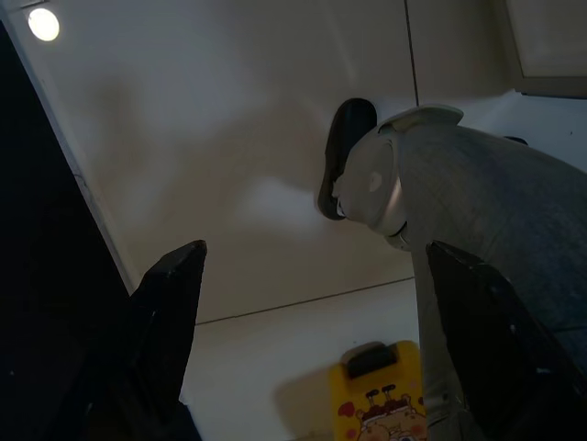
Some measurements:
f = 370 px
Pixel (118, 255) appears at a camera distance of 643 mm.
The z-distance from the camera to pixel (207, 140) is 581 mm.
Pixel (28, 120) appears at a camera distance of 553 mm.
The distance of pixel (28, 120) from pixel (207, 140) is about 276 mm.
